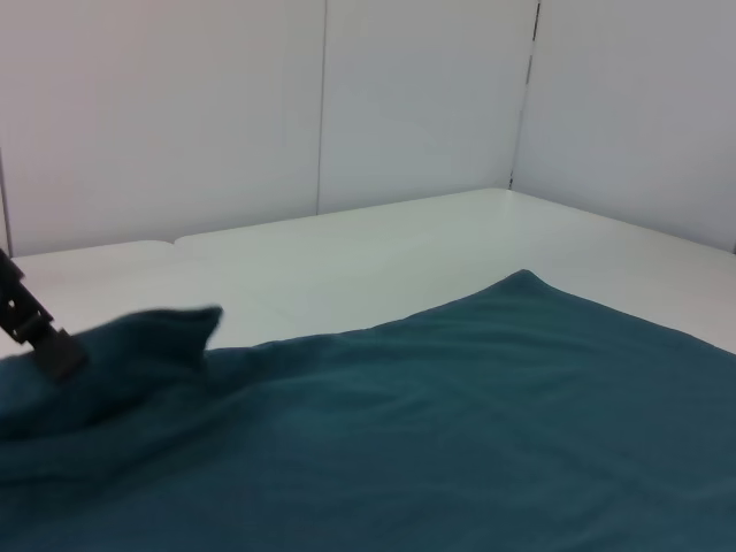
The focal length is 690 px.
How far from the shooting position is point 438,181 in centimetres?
107.3

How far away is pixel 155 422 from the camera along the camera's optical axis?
1.422 feet

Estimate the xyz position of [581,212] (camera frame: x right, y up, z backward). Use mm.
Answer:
(308, 98, -1041)

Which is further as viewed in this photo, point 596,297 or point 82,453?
point 596,297

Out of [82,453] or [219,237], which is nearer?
[82,453]

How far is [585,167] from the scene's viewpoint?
41.09 inches

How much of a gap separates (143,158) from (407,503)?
536mm

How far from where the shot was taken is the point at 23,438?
408 mm

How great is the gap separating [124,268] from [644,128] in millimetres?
698

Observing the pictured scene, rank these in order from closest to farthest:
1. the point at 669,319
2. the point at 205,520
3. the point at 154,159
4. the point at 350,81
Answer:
1. the point at 205,520
2. the point at 669,319
3. the point at 154,159
4. the point at 350,81

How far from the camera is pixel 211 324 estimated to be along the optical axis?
48.0 centimetres

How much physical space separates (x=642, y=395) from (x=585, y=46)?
2.146ft

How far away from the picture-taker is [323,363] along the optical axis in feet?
1.726

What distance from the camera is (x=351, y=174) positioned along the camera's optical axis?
96.1cm

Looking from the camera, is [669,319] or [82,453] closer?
[82,453]

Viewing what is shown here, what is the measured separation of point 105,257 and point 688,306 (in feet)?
1.948

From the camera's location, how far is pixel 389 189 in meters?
1.016

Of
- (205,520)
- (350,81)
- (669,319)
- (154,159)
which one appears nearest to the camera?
(205,520)

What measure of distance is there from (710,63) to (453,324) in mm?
532

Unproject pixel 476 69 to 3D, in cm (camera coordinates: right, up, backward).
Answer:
(15.1, 30.9, -103.5)

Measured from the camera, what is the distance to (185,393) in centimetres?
46.4

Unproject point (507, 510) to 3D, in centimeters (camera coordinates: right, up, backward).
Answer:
(7.4, -12.8, -38.8)

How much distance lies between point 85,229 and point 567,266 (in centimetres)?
53.6
